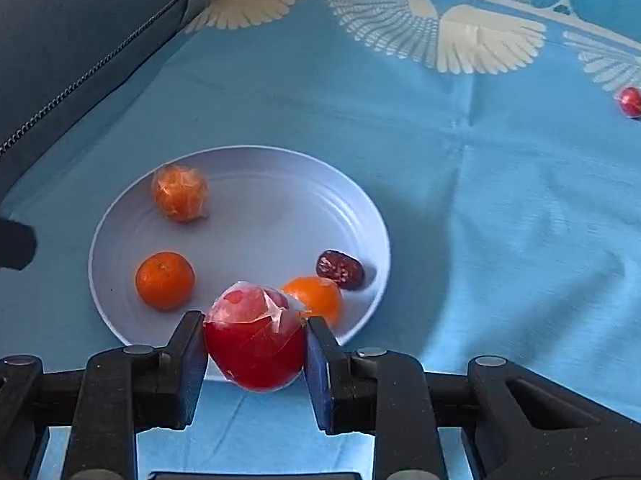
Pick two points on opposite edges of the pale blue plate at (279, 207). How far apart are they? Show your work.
Actual size ~ 19.9 cm
Opposite edges: (91, 246), (389, 244)
Size in pixels = sqrt((389 - 91)**2 + (246 - 244)**2) = 298 px
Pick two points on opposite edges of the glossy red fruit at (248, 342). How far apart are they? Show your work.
Actual size ~ 2.3 cm
Opposite edges: (219, 367), (292, 308)
Size in pixels = sqrt((292 - 219)**2 + (367 - 308)**2) = 94 px
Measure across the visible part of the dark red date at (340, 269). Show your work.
Actual size ~ 3.3 cm
Opposite edges: (318, 258), (364, 281)
Size in pixels = sqrt((364 - 318)**2 + (281 - 258)**2) = 51 px
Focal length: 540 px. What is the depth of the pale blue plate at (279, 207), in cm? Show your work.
Depth = focal length * actual size / size in pixels = 540 * 19.9 / 298 = 36.1 cm
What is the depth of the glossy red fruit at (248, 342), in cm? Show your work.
Depth = focal length * actual size / size in pixels = 540 * 2.3 / 94 = 13.2 cm
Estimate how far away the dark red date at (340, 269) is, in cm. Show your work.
Depth = focal length * actual size / size in pixels = 540 * 3.3 / 51 = 34.9 cm
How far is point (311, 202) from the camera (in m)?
0.394
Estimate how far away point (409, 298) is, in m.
0.340
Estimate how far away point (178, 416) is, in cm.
9.5
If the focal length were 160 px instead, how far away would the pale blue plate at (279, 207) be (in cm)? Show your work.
Depth = focal length * actual size / size in pixels = 160 * 19.9 / 298 = 10.7 cm
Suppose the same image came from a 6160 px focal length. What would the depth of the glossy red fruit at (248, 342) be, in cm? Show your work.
Depth = focal length * actual size / size in pixels = 6160 * 2.3 / 94 = 150.7 cm
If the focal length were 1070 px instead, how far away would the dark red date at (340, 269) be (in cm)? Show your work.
Depth = focal length * actual size / size in pixels = 1070 * 3.3 / 51 = 69.2 cm
